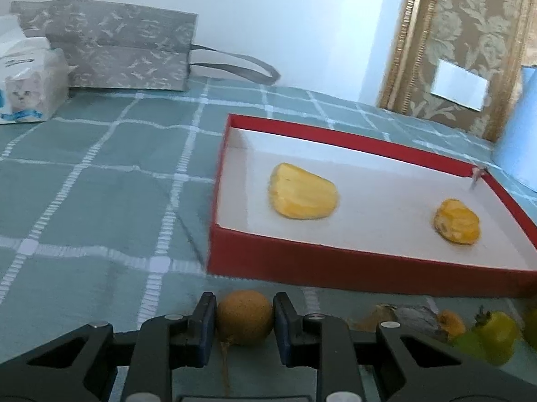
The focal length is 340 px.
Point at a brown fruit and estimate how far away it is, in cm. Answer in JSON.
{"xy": [245, 317], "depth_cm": 13.8}
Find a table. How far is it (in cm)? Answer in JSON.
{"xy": [64, 198], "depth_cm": 22.9}
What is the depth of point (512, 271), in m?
0.191
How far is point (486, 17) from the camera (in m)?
0.567
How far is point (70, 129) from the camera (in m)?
0.325
